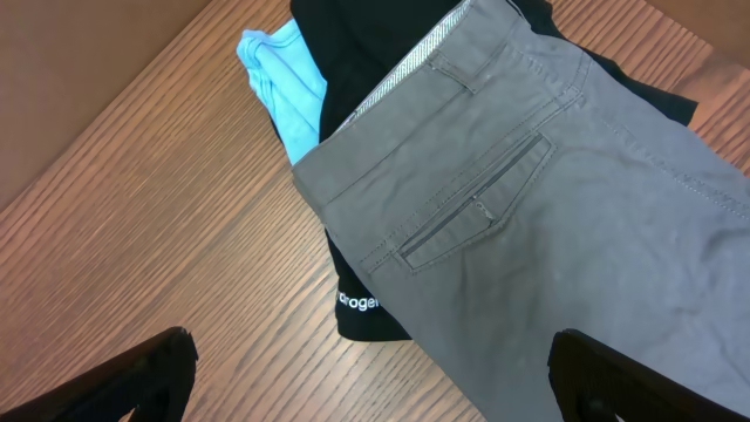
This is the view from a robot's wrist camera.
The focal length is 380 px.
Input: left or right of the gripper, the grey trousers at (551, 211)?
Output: Right
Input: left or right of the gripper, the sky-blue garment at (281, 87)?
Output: Left
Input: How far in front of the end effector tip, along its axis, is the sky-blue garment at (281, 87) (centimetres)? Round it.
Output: Around 26 centimetres
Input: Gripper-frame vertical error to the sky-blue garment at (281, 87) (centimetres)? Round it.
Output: 3 centimetres up
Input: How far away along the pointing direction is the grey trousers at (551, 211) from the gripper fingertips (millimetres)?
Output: Around 157 millimetres
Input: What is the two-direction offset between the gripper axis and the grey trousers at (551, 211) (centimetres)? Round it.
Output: 12 centimetres right / 3 centimetres down
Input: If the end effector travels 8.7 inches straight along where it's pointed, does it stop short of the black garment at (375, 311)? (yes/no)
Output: No
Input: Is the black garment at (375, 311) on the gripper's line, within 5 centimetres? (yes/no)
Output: No
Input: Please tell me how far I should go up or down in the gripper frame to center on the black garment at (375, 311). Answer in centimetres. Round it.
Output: 12 centimetres down
